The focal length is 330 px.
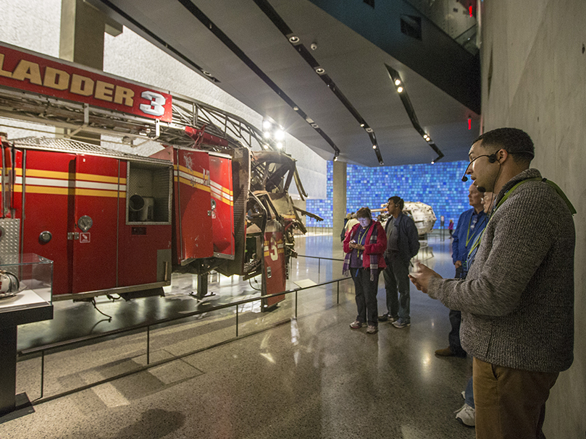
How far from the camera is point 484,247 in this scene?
4.84ft

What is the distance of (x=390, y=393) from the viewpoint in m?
3.21

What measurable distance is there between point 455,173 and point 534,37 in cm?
2599

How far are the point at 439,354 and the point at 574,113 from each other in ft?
10.7

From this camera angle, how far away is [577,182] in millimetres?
1769

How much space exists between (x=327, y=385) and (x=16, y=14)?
484 inches

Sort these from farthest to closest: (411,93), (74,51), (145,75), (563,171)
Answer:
(145,75)
(411,93)
(74,51)
(563,171)

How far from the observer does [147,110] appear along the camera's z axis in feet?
16.7

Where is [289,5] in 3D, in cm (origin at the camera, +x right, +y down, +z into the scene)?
(-7, -418, 650)

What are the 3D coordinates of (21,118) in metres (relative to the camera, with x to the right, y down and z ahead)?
(-3.76, -1.39, 4.57)

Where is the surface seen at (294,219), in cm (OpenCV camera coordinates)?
(3, 0, 722)

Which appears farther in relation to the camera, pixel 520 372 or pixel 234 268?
pixel 234 268

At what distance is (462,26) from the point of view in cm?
976

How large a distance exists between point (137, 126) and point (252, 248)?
2.97 metres

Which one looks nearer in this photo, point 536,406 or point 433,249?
point 536,406

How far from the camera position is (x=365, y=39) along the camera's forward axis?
24.3 feet

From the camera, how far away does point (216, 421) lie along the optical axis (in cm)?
273

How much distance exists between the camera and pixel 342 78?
30.8 ft

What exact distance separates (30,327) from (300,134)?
42.5 feet

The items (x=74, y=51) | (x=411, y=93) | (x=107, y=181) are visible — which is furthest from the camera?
(x=411, y=93)

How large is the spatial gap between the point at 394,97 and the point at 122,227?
30.2ft

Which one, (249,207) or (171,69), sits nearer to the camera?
(249,207)

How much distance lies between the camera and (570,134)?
5.91 ft
